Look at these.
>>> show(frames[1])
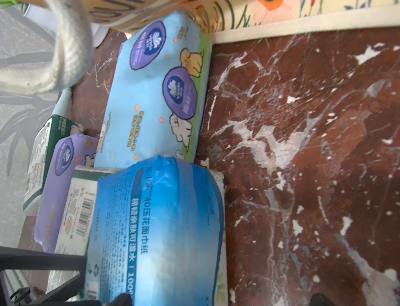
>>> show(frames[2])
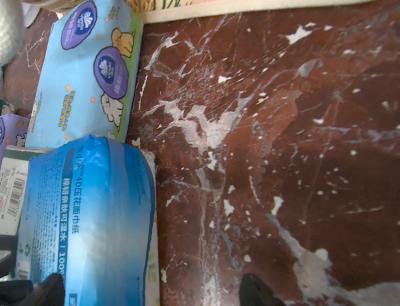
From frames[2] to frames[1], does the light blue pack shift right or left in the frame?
right

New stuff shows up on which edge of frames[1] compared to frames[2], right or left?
left

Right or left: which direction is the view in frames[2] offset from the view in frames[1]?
right

